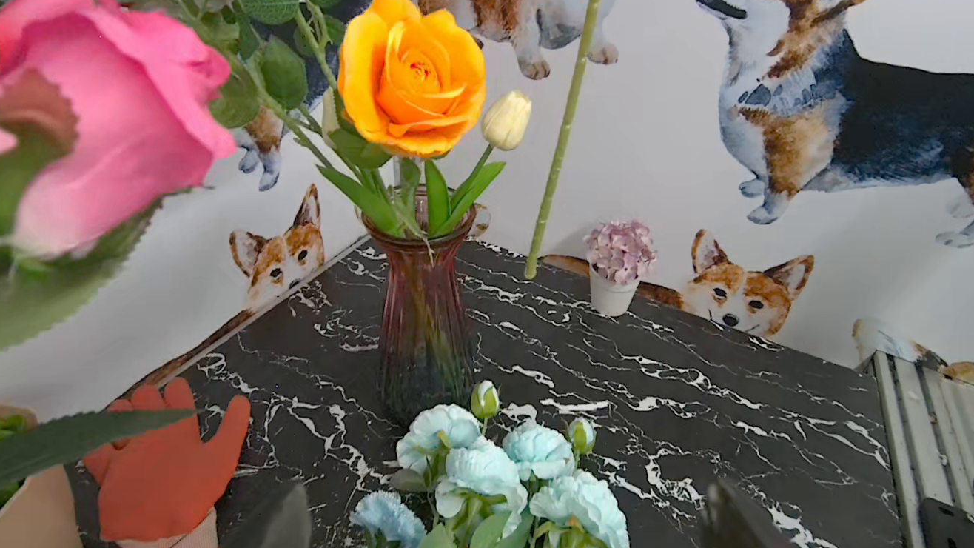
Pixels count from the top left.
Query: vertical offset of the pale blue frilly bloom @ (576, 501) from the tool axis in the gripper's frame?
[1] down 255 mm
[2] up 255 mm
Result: [1]
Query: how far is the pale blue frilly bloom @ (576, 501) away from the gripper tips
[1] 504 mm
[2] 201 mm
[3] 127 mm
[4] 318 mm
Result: [4]
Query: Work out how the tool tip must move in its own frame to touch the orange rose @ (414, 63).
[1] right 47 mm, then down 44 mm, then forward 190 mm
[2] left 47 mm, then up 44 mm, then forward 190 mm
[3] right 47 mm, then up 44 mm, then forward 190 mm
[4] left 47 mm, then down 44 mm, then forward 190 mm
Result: [2]
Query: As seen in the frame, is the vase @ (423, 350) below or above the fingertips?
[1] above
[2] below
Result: [1]
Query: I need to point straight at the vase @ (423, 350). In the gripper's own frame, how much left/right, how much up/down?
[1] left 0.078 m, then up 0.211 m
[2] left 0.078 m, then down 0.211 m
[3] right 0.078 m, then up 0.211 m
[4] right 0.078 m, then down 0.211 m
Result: [2]
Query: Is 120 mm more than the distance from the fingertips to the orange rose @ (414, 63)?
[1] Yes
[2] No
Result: [2]
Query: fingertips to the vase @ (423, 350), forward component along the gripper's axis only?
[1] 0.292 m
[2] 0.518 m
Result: [1]
